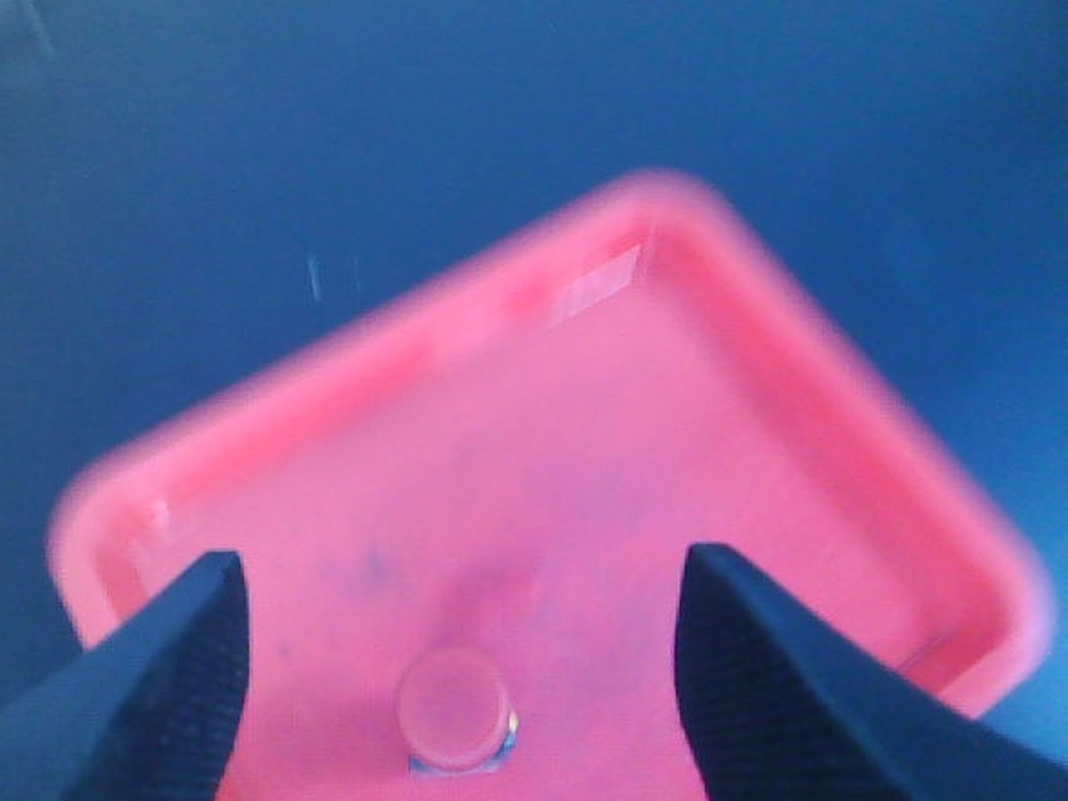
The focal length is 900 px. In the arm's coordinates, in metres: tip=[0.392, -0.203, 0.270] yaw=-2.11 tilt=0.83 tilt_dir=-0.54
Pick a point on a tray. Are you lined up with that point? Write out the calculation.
Tray: at (777, 443)
Going straight down, the gripper lands at: (455, 737)
Error right in the image ≈ 0.151 m
Error up in the image ≈ 0.136 m
Image right, in the arm's axes = (cos(yaw), sin(yaw)) = (cos(-2.11), sin(-2.11)) = (-0.513, -0.858)
Image up, in the arm's axes = (-sin(yaw), cos(yaw)) = (0.858, -0.513)
Move = error right * image right + error up * image up = 0.151 * (-0.513, -0.858) + 0.136 * (0.858, -0.513) = (0.039, -0.199) m
Target = tip + move = (0.392, -0.203) + (0.039, -0.199) = (0.431, -0.402) m
Distance to move = sqrt(0.039^2 + (-0.199)^2) = 0.203 m
Lined up (within 0.02 m)? 0.203 >= 0.02, so no
